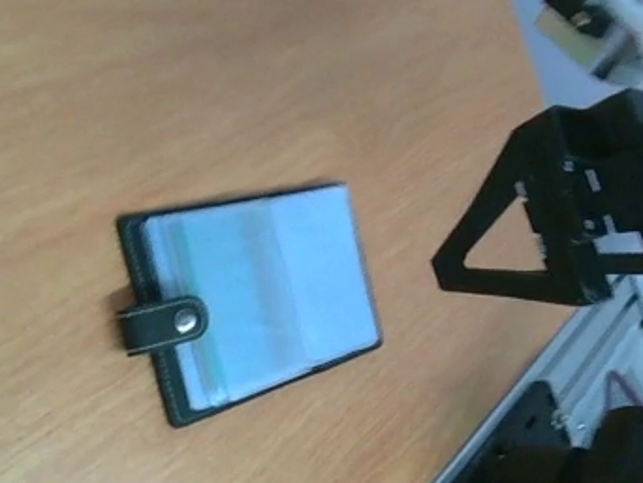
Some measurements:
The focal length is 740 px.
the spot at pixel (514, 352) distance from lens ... 22.2 inches
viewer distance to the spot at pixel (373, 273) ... 18.4 inches
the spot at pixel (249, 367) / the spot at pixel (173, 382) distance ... 1.6 inches
